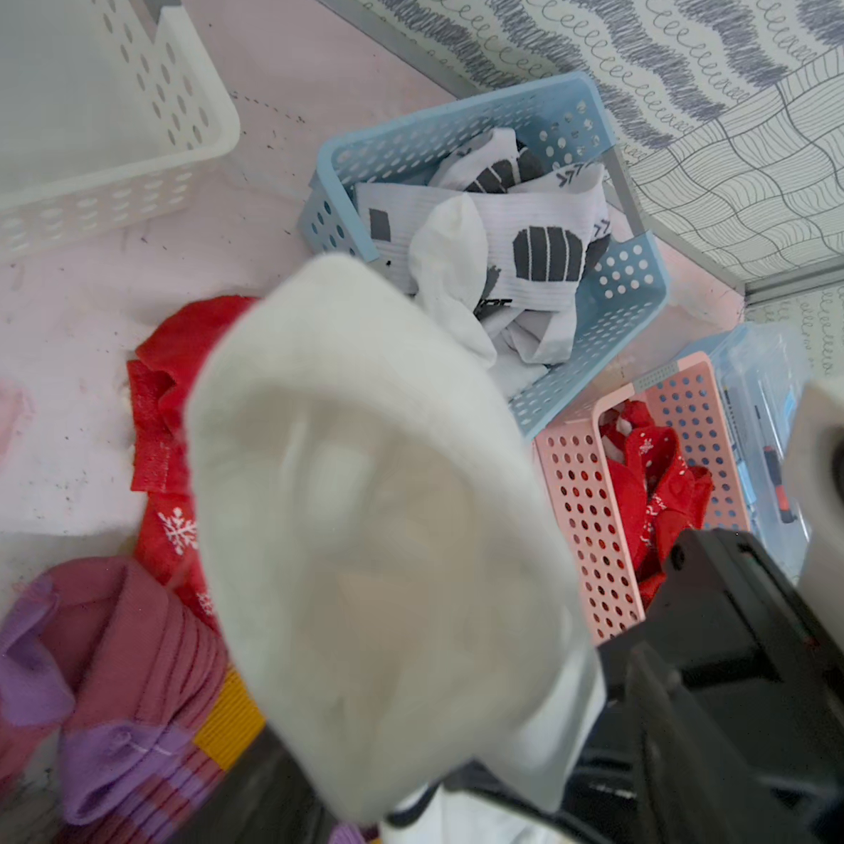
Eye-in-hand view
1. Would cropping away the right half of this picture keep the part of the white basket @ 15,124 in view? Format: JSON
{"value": "yes"}
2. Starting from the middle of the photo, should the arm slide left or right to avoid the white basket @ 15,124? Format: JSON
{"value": "right"}
